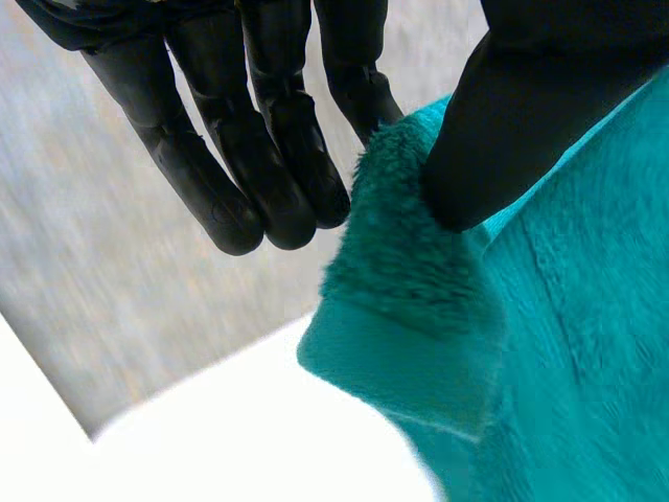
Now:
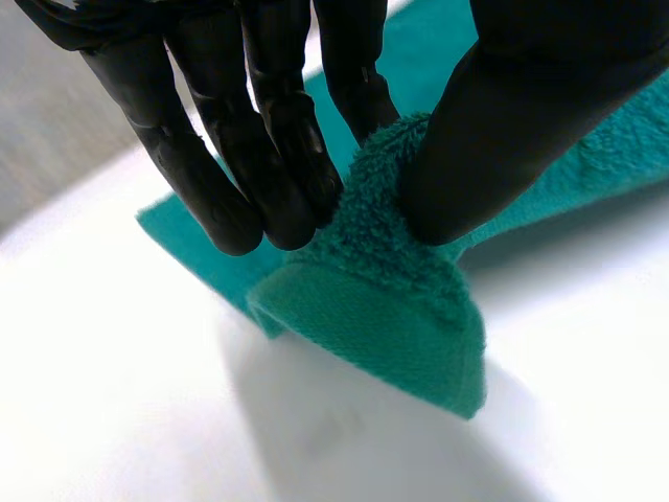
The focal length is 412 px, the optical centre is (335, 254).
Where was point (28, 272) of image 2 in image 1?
[117, 468]
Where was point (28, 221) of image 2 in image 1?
[121, 406]
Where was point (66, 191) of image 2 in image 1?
[156, 383]
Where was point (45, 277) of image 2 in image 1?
[132, 480]
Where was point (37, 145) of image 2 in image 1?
[145, 346]
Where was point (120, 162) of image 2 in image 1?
[204, 363]
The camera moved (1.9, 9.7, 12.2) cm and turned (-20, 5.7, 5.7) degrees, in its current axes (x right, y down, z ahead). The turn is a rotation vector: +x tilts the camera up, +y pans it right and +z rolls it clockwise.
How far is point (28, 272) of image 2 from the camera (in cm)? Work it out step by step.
Match in image 1: (117, 468)
Lens distortion: small
With the camera's turn undone = (117, 468) rotated by (20, -5.7, -5.7) degrees = (106, 335)
Parallax in x = 106 - 28 = 78 px
Pixels from centre = 106 - 335 = -229 px
Depth = (focal length × move right - pixels from centre × move ahead) / parallax = (412 × 1.9 - (-229) × 12.2) / 78 = (782.8 - (-2793.8)) / 78 = 3576.6 / 78 = 45.9 cm
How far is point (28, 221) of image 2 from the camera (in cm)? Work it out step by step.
Match in image 1: (121, 406)
Lens distortion: small
With the camera's turn undone = (121, 406) rotated by (20, -5.7, -5.7) degrees = (93, 282)
Parallax in x = 93 - 28 = 65 px
Pixels from centre = 93 - 335 = -242 px
Depth = (focal length × move right - pixels from centre × move ahead) / parallax = (412 × 1.9 - (-242) × 12.2) / 65 = (782.8 - (-2952.4)) / 65 = 3735.2 / 65 = 57.5 cm
